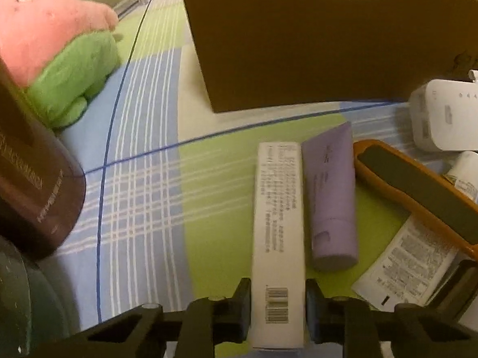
**Is the white carton located at x=278, y=242 down or up from the purple tube as it appears in the image?**
down

**From the brown box located at x=294, y=28, which vertical direction in the image leads to the purple tube? Say up or down.**
down

**Is the white carton located at x=278, y=242 over 10 mm wide? True or false?**
true

**To be horizontally centred in the wrist-camera photo, does the purple tube need to move right or left?**
left

